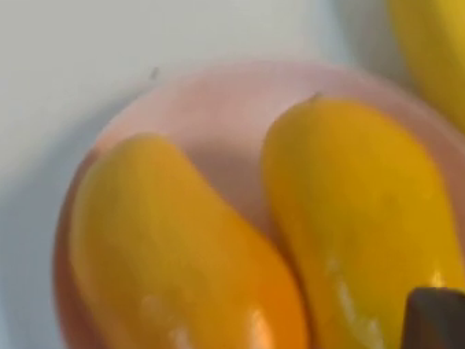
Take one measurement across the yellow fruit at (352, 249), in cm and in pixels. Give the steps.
Actual size ≈ 5.8 cm
Edge pixels: (296, 270), (452, 214)
Size in pixels = √((452 − 296)² + (270 − 214)²) = 166 px
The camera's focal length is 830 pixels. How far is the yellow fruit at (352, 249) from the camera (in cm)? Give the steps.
Distance from the camera = focal length × actual size ÷ size in pixels = 830 × 5.8 ÷ 166 = 29.0 cm
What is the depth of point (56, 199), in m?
0.343
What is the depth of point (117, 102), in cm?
36.5
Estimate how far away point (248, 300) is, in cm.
26.6
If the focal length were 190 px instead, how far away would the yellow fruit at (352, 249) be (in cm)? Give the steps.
Distance from the camera = focal length × actual size ÷ size in pixels = 190 × 5.8 ÷ 166 = 6.6 cm
